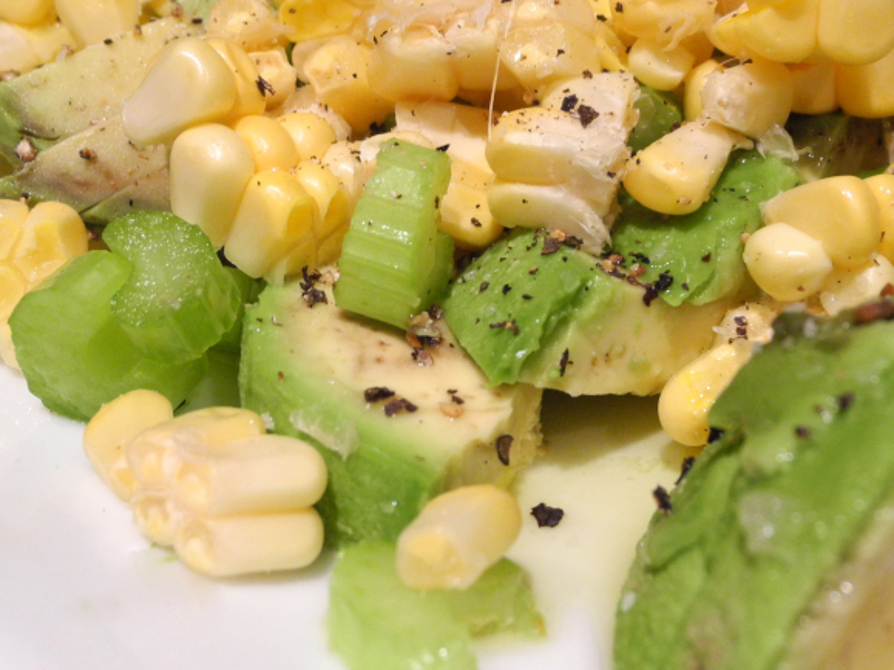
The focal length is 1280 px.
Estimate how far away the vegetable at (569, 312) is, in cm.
10.9
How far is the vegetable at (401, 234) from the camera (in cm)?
14.7
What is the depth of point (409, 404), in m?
0.111
